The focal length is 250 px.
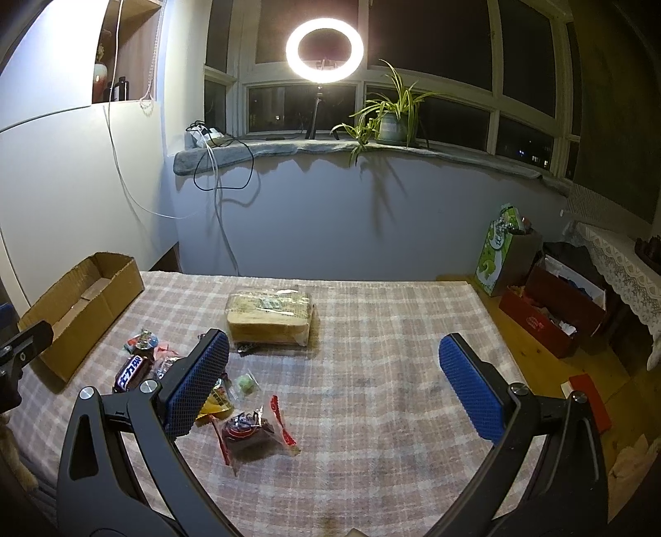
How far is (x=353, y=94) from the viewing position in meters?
1.228

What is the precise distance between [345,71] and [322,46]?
13.7 centimetres

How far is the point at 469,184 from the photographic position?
2.368ft

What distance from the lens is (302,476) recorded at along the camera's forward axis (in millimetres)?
164

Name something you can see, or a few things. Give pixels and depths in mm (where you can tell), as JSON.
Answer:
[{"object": "wrapped bread loaf", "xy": [270, 314], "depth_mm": 301}, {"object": "checked tablecloth", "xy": [372, 372], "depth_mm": 272}, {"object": "green bag", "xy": [500, 252], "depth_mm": 725}, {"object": "cardboard box", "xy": [78, 306]}, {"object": "yellow packet", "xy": [214, 403], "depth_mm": 210}]

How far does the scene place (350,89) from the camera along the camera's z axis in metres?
1.208

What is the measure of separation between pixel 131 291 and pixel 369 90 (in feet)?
4.743

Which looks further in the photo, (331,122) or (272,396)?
(331,122)

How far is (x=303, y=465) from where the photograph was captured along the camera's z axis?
17.3 centimetres

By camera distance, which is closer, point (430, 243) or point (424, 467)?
point (424, 467)

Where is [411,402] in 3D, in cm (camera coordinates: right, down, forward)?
(8.6, 15.1, 23.2)

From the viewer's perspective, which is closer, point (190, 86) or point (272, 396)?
point (272, 396)

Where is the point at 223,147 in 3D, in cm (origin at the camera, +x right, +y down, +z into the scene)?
(-33.1, -34.8, 67.6)

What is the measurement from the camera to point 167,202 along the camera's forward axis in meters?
0.731

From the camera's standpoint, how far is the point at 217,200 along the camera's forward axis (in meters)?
0.758

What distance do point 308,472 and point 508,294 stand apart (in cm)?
79.1

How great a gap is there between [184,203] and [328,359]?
758 mm

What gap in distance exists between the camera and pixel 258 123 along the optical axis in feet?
4.318
